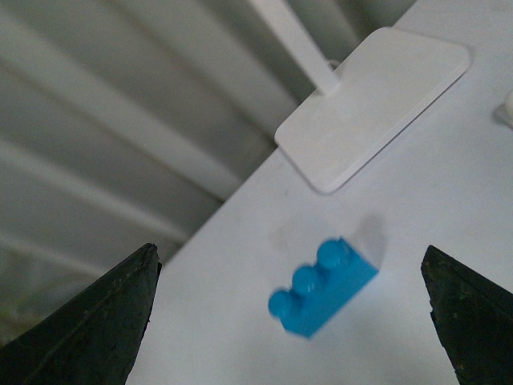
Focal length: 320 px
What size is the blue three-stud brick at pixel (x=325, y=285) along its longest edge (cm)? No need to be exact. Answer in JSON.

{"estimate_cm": 9}

